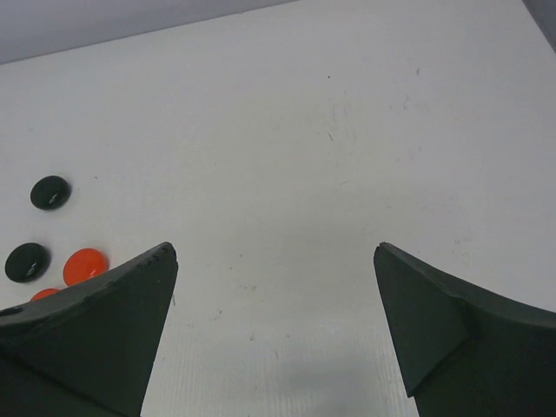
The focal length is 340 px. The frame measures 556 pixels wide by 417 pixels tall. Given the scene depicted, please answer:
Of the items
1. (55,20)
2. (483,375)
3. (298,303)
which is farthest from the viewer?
(55,20)

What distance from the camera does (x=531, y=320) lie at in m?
0.07

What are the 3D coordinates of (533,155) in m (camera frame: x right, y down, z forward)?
(0.278, -0.061, 0.366)

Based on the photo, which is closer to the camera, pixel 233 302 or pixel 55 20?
pixel 233 302

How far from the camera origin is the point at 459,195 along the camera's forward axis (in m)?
0.36

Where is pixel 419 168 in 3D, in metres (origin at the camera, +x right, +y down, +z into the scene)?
(0.159, -0.049, 0.382)

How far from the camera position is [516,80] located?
1.348ft

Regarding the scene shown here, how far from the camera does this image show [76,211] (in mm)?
439

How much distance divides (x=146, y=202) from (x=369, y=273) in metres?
0.28

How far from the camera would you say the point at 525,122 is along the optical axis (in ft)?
1.26

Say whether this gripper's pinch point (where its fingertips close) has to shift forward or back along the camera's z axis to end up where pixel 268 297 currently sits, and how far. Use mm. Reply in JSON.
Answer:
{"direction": "forward", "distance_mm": 199}

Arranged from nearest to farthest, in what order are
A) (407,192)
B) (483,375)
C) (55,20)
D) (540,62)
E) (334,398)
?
(483,375) → (334,398) → (407,192) → (540,62) → (55,20)

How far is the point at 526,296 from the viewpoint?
0.31 m

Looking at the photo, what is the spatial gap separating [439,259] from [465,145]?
0.470ft

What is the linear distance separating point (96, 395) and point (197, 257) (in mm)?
300

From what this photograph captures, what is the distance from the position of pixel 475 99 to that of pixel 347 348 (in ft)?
1.09

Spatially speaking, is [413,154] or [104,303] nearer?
[104,303]

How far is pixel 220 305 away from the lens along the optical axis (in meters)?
0.35

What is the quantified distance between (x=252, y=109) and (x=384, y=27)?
0.23 m

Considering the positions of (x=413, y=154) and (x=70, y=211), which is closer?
(x=413, y=154)

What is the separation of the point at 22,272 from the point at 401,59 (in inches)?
21.60

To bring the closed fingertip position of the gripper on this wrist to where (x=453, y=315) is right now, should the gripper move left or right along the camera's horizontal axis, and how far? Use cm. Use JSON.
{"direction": "right", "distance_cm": 4.5}

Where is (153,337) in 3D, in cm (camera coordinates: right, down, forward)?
(-4.6, 4.6, 12.3)

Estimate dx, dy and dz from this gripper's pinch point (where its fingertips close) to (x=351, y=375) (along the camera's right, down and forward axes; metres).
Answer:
(0.067, 0.132, 0.155)

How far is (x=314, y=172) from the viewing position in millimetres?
403

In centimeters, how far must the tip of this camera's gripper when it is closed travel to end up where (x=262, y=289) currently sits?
21.4

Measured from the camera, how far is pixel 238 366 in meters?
0.33
